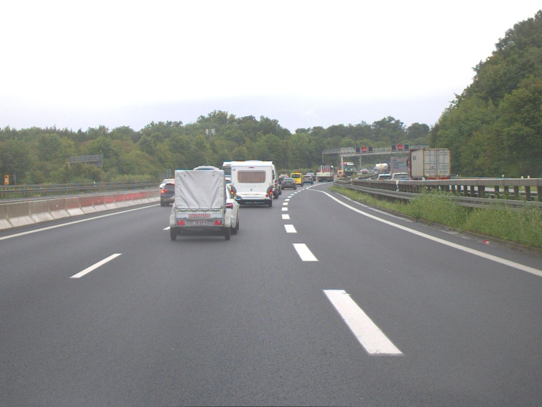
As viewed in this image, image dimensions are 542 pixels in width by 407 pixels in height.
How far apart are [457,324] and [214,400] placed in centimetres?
482

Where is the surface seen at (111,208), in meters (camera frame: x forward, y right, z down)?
(55.49, -7.62, 0.25)

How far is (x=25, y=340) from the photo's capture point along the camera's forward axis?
11.0 m

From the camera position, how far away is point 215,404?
8.01 metres

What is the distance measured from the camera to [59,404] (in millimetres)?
8048

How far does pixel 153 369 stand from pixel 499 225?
22267 millimetres

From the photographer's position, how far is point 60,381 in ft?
29.2

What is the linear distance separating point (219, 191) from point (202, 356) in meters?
18.6

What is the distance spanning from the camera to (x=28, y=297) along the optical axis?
15246 millimetres

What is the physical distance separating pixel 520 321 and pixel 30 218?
27144 mm

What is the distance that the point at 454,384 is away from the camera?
8878mm

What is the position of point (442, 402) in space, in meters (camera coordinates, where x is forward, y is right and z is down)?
(8.08, 1.19, 1.37)

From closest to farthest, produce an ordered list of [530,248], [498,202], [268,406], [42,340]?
1. [268,406]
2. [42,340]
3. [530,248]
4. [498,202]

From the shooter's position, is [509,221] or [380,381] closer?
[380,381]

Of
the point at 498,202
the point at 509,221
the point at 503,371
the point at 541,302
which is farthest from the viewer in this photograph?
the point at 498,202

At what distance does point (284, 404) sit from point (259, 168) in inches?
2177

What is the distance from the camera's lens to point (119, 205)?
5830 centimetres

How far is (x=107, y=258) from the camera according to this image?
894 inches

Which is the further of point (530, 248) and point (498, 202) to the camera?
point (498, 202)

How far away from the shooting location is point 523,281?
1756 cm

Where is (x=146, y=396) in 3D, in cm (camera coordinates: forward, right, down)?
(828, -89, 137)

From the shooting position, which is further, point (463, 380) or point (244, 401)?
point (463, 380)

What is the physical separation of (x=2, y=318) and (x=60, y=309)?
1.12 m
